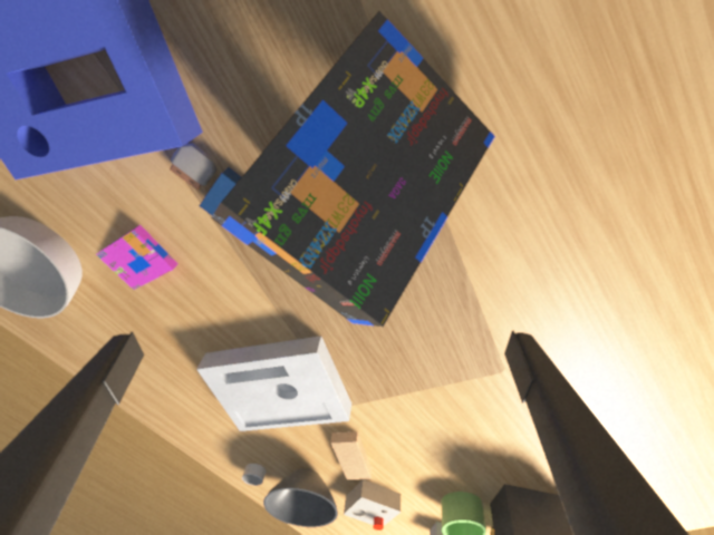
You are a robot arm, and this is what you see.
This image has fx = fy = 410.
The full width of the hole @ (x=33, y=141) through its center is 3 centimetres.
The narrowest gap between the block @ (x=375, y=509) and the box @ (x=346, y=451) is 3 centimetres.
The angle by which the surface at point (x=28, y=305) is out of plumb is 13°.
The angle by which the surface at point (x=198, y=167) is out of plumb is 89°.
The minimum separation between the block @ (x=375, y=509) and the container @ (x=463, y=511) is 6 centimetres.
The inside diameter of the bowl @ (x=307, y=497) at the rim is 11 centimetres.
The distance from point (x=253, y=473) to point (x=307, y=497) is 10 centimetres.
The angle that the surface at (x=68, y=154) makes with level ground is 0°.
